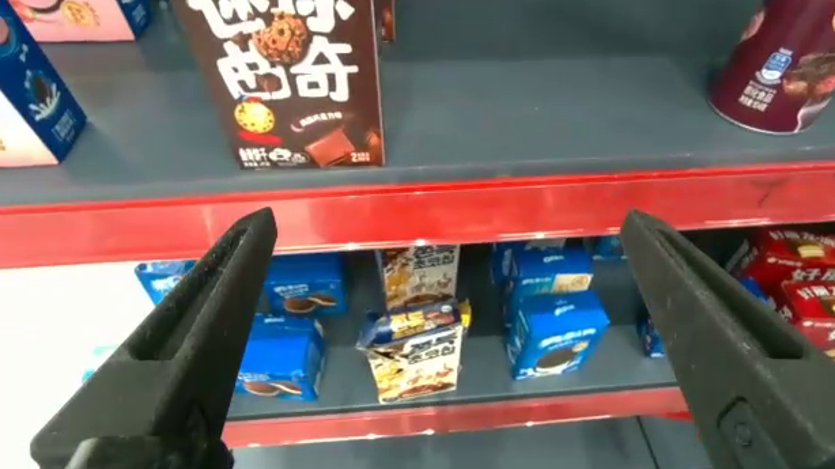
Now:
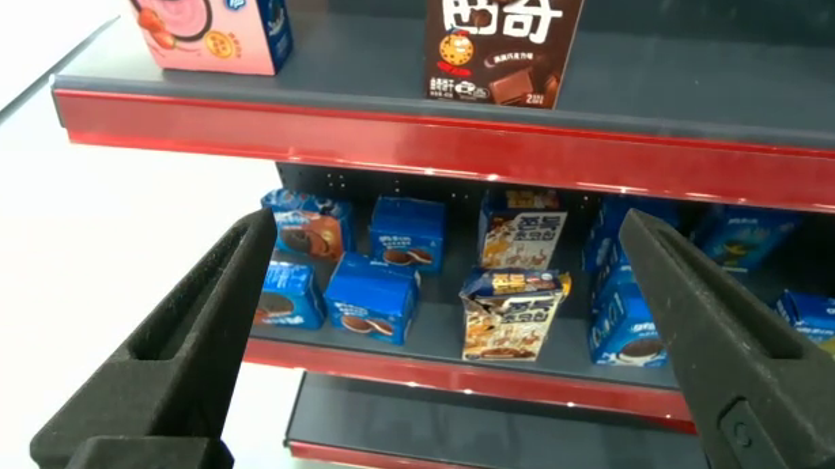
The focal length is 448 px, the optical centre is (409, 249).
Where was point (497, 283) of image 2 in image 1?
[395, 325]
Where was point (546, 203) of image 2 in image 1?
hidden
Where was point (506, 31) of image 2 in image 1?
[302, 93]
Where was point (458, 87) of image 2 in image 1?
[273, 155]
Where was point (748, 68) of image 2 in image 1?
[588, 85]
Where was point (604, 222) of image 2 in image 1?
hidden
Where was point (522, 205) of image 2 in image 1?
hidden
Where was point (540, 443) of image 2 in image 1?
[488, 455]
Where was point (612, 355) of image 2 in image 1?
[529, 370]
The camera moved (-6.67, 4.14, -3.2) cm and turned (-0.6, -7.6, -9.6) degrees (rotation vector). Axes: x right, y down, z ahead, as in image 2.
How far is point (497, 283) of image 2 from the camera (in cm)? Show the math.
Same point in image 1: (395, 325)
Lens distortion: small
Corrected for the turn = (395, 325) rotated by (0.6, 7.6, 9.6) degrees = (442, 322)
Parallax in x = 442 - 497 = -55 px
Pixels from centre = 442 - 409 = 33 px
Depth = (focal length × move right - pixels from centre × move ahead) / parallax = (448 × (-6.67) - 33 × (-3.2)) / (-55) = (-2988.16 - (-105.6)) / (-55) = -2882.56 / (-55) = 52.4 cm
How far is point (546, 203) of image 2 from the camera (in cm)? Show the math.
Same point in image 1: hidden, so can't triangulate
Depth by eye ≈ 59.3 cm
